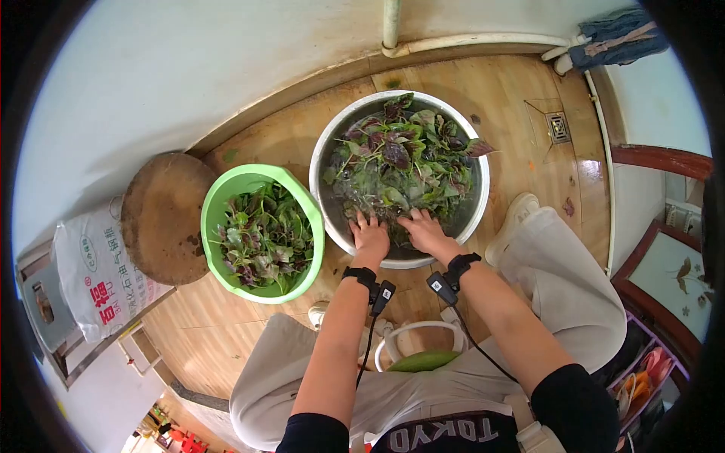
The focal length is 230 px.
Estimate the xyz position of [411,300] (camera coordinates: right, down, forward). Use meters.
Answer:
(0.129, 0.207, 0.659)

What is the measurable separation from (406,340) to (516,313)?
0.49 m

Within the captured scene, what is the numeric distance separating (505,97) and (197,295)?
125.0 centimetres

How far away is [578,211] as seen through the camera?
0.52 m

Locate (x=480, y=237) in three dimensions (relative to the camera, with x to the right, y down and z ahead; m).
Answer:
(0.312, 0.020, 0.594)

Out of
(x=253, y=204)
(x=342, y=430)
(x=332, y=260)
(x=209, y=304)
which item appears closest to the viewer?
(x=342, y=430)

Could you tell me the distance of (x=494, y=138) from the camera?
0.52m

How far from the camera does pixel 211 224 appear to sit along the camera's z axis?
51.1 centimetres

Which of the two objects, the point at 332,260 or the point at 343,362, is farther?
the point at 332,260

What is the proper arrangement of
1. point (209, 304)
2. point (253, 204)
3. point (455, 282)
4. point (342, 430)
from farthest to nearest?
point (209, 304), point (253, 204), point (455, 282), point (342, 430)

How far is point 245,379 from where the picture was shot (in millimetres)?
316

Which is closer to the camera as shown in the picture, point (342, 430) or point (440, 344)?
point (342, 430)

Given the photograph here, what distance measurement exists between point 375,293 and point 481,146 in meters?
0.36

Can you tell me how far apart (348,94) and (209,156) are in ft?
1.52

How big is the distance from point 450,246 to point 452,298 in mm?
105

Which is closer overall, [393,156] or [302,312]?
[393,156]

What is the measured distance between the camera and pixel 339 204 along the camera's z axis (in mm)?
546

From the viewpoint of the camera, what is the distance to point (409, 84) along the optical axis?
49.9cm

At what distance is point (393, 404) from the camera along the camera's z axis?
1.128 feet

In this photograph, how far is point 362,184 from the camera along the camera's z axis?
0.53m

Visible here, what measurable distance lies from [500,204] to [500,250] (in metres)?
0.13

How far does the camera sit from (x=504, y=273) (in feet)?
1.64

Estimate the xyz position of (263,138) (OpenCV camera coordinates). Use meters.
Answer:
(-0.283, -0.249, 0.554)
